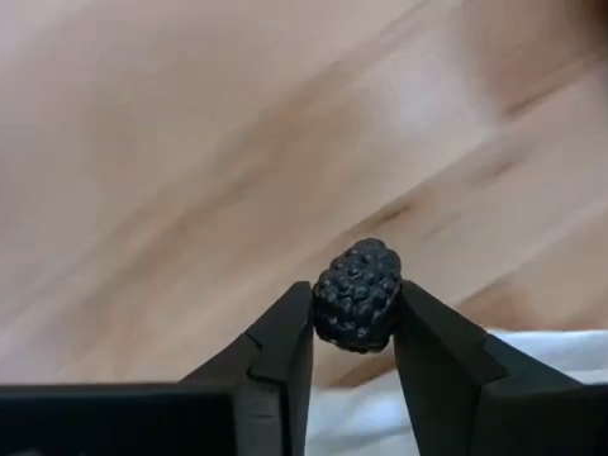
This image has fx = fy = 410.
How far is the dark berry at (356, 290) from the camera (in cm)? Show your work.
Real span ≈ 2.8 cm
Edge pixels: (347, 349), (365, 238)
Span in the image = √((365 − 347)² + (349 − 238)²) = 112 px
Depth = focal length × real span ÷ span in the image = 410 × 2.8 ÷ 112 = 10.2 cm
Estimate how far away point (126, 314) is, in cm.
12.7
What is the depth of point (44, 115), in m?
0.110
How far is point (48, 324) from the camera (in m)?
0.125
